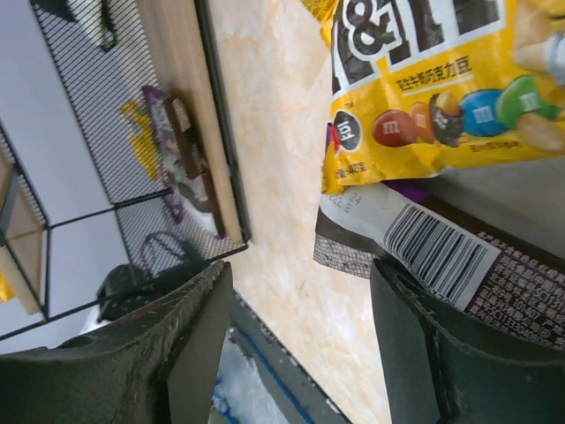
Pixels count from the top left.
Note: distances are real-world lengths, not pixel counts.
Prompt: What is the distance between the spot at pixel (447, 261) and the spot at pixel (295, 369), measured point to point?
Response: Close to 28.0 cm.

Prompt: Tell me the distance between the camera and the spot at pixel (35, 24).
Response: It's 72.0 cm away.

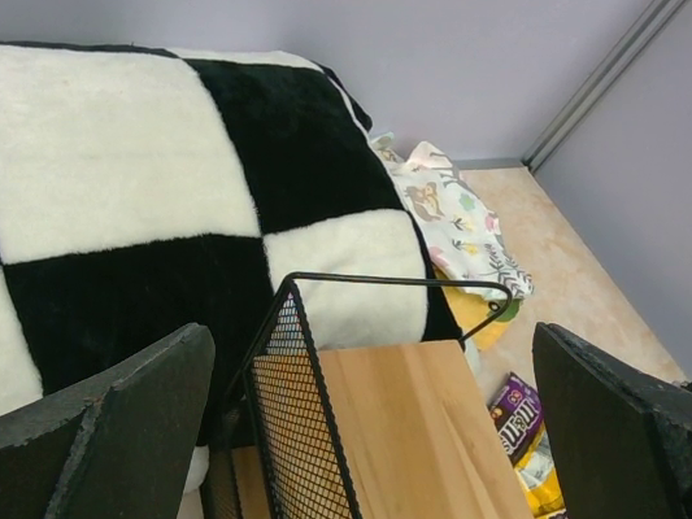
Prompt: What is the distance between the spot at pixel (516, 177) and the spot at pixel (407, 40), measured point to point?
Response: Close to 35.4 cm.

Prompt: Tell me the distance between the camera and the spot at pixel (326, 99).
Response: It's 48.8 cm away.

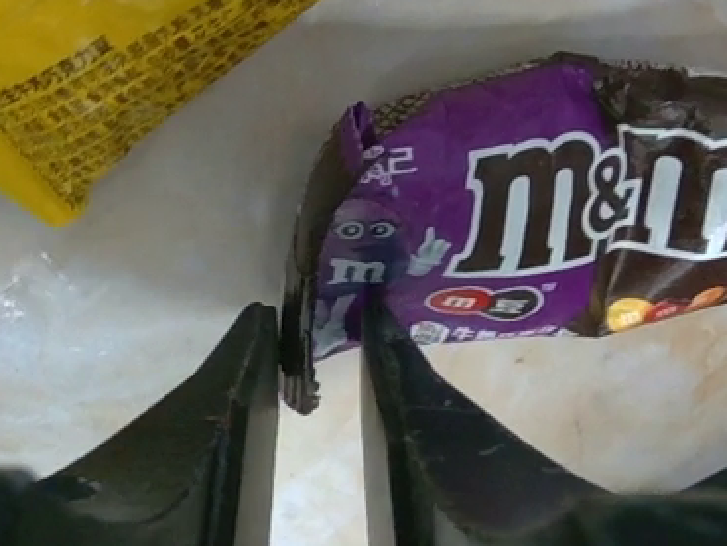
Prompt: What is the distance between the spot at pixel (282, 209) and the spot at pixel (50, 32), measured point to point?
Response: Close to 5.8 cm.

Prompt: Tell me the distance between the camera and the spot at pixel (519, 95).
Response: It's 12.9 cm away.

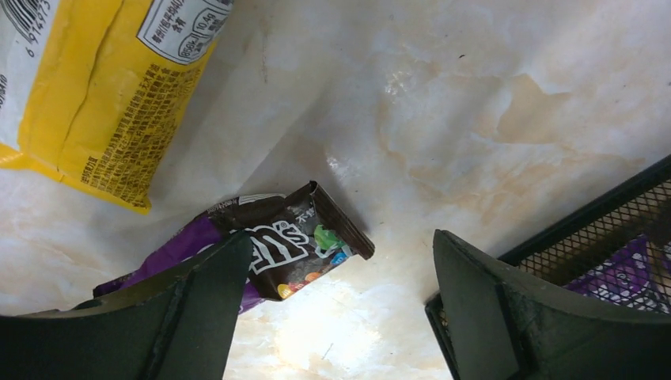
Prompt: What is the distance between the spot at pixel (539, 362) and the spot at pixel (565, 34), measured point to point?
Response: Close to 12.1 cm.

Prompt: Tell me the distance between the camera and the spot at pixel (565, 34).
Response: It's 12.9 cm away.

